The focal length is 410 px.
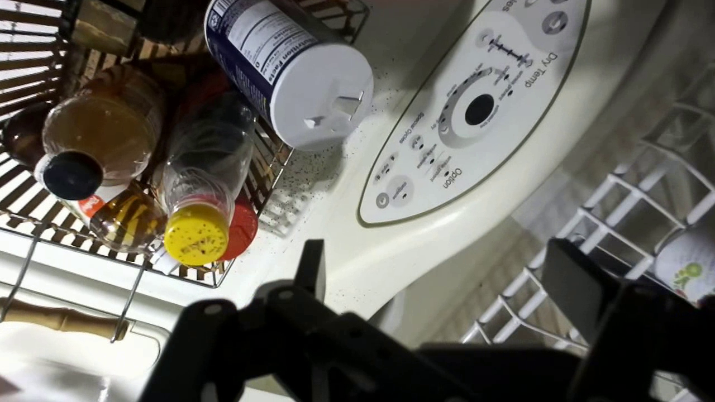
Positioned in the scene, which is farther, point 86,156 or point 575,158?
point 575,158

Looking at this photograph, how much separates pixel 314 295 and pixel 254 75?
0.212 m

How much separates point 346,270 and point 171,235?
0.913ft

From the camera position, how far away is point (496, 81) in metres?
0.405

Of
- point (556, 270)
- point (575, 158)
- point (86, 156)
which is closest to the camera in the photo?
point (556, 270)

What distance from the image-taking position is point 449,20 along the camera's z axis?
0.451m

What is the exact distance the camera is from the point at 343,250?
1.615 ft

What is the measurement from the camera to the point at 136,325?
563 millimetres

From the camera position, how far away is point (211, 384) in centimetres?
8.3

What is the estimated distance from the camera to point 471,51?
427mm

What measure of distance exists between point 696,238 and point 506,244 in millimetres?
477

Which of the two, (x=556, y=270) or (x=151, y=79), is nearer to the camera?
(x=556, y=270)

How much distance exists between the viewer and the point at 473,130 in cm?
41.3

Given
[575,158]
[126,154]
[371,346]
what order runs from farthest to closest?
[575,158], [126,154], [371,346]

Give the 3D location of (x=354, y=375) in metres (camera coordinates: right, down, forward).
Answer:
(-0.001, 0.034, 0.082)

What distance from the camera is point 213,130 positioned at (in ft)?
1.003

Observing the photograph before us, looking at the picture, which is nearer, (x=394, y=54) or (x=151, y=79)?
(x=151, y=79)

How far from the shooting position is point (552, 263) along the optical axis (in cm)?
15.3

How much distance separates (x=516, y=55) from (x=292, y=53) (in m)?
0.236

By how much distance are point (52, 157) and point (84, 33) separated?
0.119 meters

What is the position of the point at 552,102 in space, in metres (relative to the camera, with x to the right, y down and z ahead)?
(0.173, -0.092, 0.370)

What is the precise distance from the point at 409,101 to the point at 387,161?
0.238ft

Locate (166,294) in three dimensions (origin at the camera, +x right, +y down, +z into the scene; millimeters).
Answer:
(-263, 123, 555)
